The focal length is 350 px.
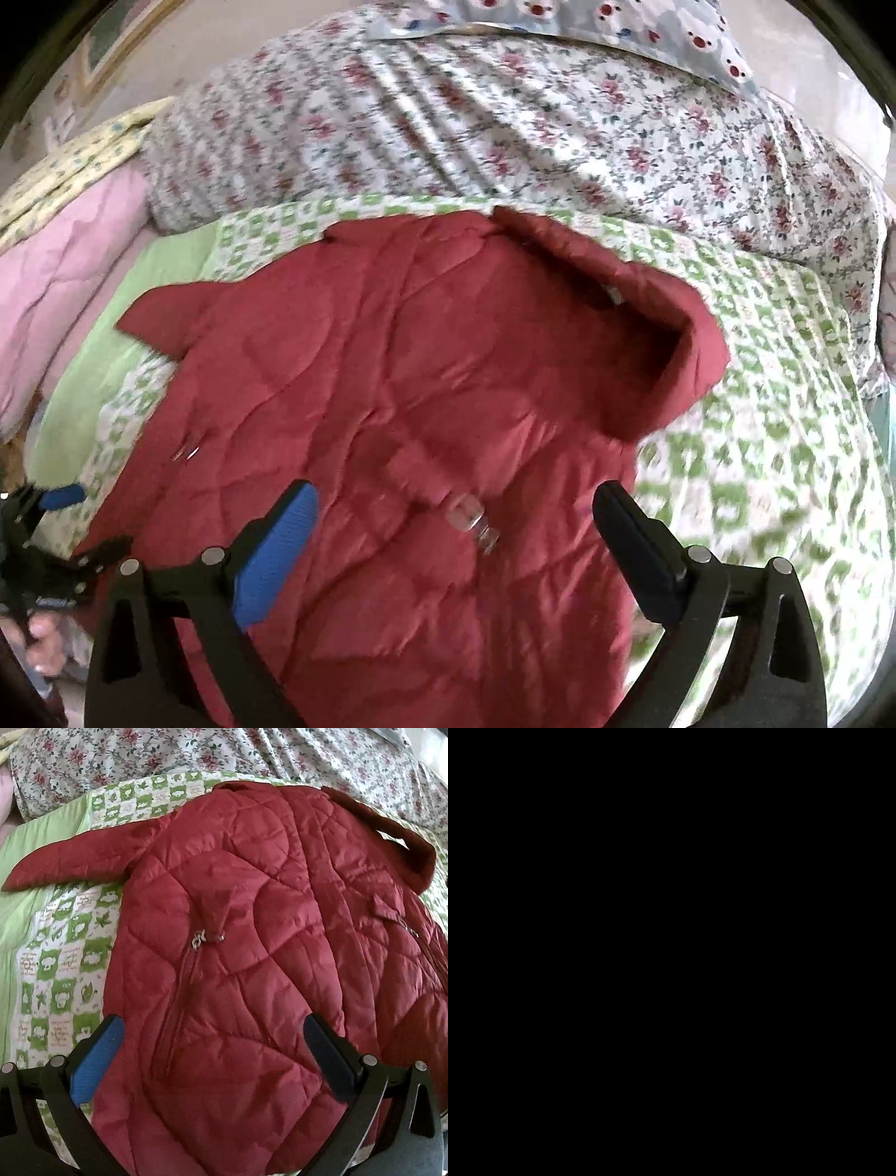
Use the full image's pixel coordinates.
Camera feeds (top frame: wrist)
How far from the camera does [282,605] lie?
187mm

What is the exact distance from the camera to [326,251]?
1.179 feet

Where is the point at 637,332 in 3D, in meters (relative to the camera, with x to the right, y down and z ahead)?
(0.167, -0.047, 0.281)

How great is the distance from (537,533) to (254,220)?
26.23 inches

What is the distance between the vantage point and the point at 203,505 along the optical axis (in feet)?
0.758

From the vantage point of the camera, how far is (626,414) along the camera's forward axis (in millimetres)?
246

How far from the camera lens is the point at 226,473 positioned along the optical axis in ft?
0.824

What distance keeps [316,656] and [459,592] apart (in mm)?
109

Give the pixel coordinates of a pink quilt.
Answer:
(62,281)

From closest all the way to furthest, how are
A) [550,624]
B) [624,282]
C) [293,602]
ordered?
[550,624] < [293,602] < [624,282]

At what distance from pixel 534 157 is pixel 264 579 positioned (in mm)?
523

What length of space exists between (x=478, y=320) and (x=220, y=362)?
0.274 meters

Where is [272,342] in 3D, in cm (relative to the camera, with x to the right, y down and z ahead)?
(-18.1, -4.2, 31.0)

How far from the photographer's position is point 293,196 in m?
0.494

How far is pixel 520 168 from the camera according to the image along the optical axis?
43.0cm

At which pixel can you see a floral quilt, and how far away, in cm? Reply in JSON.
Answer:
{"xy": [504, 129], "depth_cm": 37.6}

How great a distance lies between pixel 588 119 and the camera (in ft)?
1.159

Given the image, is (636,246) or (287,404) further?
(636,246)

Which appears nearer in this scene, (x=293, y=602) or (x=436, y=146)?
(x=293, y=602)
